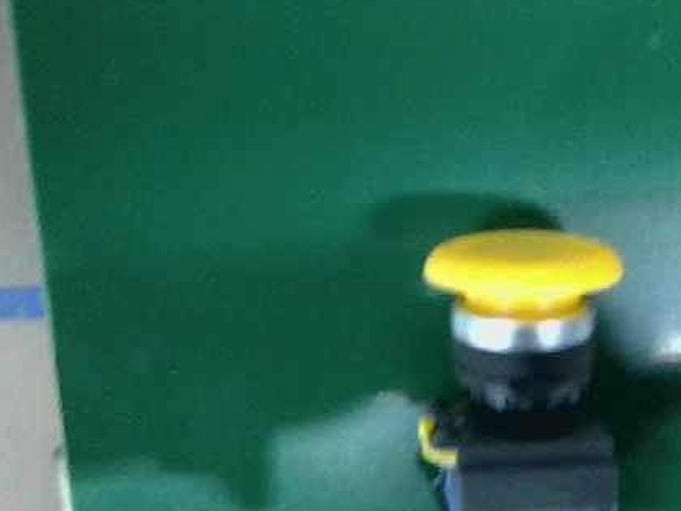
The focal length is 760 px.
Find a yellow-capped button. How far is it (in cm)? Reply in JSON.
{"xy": [523, 274], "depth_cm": 14.9}
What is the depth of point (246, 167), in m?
0.16
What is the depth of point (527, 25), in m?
0.16
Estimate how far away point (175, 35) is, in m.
0.15
